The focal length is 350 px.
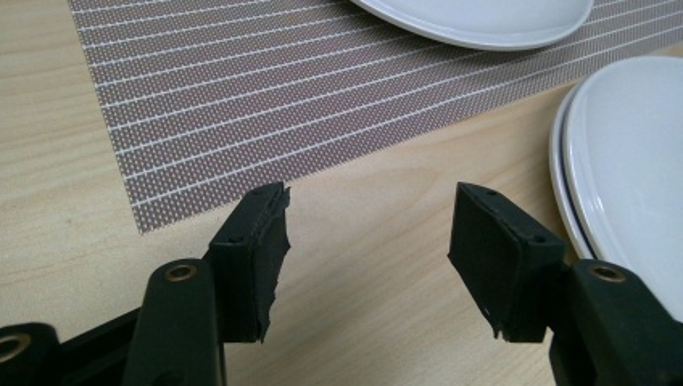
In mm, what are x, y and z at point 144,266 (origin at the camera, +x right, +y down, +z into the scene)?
(-70, 26, 123)

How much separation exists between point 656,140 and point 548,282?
179 millimetres

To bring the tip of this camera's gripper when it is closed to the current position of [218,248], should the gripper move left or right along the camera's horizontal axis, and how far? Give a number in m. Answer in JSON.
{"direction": "left", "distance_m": 0.034}

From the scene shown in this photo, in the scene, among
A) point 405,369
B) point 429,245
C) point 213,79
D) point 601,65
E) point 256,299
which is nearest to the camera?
point 256,299

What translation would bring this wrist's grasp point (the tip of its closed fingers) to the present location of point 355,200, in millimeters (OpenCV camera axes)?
(-4, -4, 35)

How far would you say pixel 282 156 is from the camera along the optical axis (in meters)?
0.15

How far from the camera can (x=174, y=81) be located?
162mm

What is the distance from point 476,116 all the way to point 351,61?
2.83 inches

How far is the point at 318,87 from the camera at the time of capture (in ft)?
0.57

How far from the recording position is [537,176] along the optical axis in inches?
6.79

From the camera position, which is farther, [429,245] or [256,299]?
[429,245]

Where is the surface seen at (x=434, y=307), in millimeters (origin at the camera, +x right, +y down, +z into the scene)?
(35, 44, 133)

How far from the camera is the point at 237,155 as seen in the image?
14.9 cm

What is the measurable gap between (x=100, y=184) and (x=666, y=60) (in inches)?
11.36

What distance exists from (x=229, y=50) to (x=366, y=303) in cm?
13.9

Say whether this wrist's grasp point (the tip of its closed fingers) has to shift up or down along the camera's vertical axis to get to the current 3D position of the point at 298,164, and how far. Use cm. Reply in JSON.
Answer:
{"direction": "up", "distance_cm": 2.0}

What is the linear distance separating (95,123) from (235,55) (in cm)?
7.1

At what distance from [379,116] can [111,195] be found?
12.0 centimetres

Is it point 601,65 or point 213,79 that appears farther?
point 601,65

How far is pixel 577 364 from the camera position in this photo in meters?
0.06

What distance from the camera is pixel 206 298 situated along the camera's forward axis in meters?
0.06

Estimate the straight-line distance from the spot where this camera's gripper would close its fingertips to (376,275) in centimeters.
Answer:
3.3

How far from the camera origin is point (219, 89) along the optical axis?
16.4 centimetres

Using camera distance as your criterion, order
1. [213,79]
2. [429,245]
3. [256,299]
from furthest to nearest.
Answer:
[213,79] → [429,245] → [256,299]

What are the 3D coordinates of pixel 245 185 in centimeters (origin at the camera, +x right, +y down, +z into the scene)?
(-3.9, -0.3, 14.3)

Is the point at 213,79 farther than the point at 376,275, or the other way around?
the point at 213,79

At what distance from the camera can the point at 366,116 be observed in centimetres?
17.1
